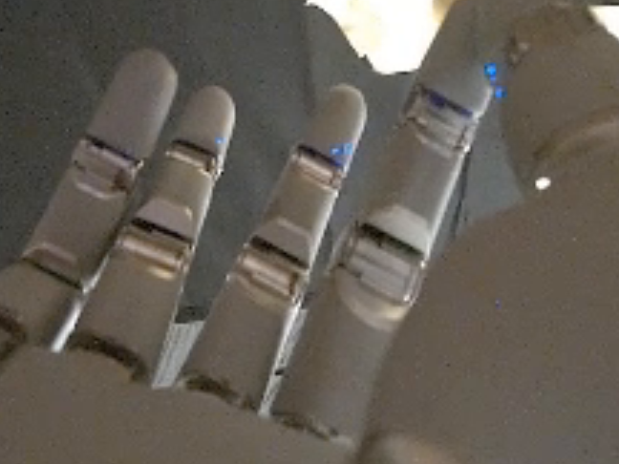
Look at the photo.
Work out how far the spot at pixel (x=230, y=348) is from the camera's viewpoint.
Around 4.8 in.
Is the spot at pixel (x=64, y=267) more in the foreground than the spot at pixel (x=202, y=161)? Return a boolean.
True
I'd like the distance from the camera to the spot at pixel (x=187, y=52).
Around 22.6 in.
